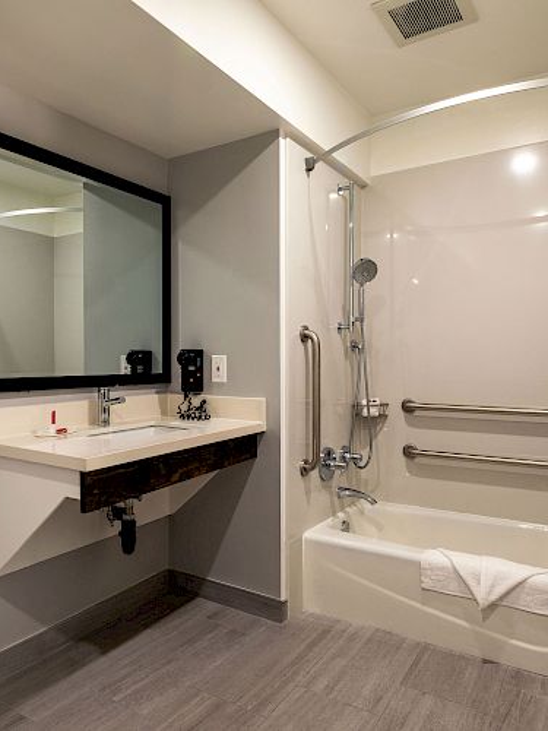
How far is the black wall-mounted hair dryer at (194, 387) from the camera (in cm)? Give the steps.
Opposite edges: (192, 348), (194, 420)
Real span ≈ 32.7 cm
Span in pixels = sqrt((194 - 192)^2 + (420 - 348)^2) = 72 px
Focal length ≈ 540 px
Distance = focal length * real span / span in pixels = 540 * 32.7 / 72 = 245.2 cm
